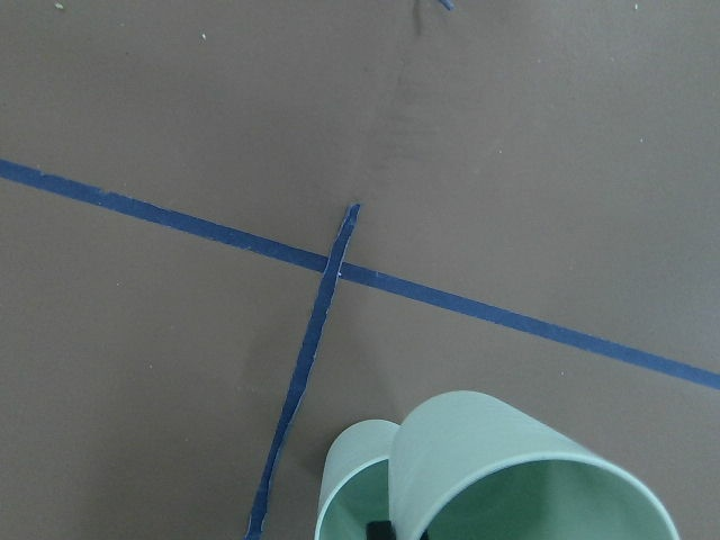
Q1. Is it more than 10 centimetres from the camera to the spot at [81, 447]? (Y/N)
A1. Y

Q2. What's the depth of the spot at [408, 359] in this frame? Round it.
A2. 31 centimetres

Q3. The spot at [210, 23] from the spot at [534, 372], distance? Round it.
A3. 28 centimetres

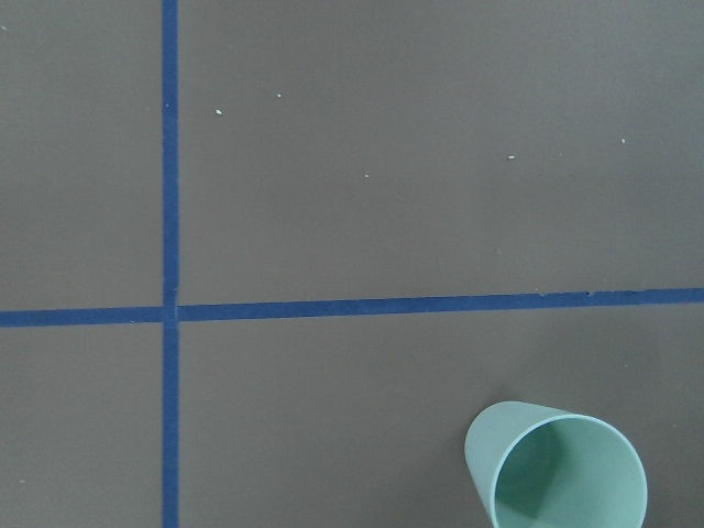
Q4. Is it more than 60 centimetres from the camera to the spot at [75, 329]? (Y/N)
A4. N

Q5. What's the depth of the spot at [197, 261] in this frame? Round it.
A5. 32 centimetres

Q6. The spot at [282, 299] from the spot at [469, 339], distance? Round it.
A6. 12 centimetres

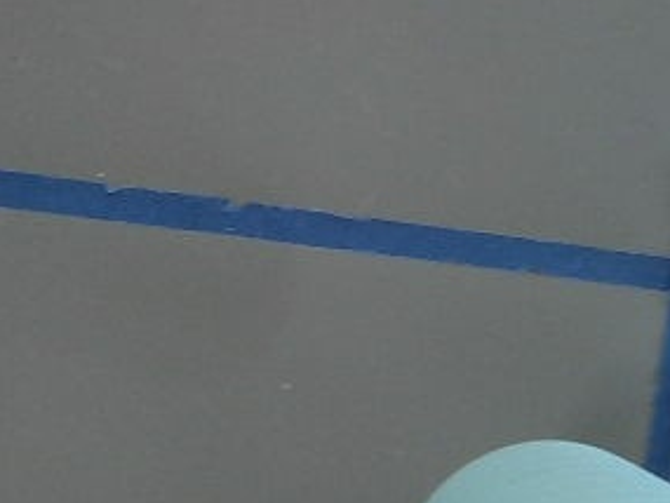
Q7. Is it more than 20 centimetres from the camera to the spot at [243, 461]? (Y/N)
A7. Y

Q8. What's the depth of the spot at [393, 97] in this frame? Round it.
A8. 28 centimetres

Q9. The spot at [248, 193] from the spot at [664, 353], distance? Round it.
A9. 12 centimetres

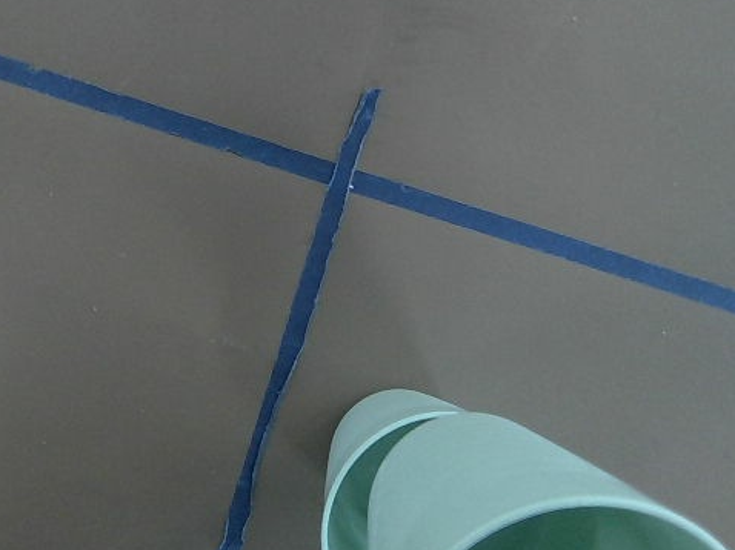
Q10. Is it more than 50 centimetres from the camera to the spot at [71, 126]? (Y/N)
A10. N

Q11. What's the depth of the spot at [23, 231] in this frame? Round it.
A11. 28 centimetres

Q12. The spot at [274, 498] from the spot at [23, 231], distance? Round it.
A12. 15 centimetres

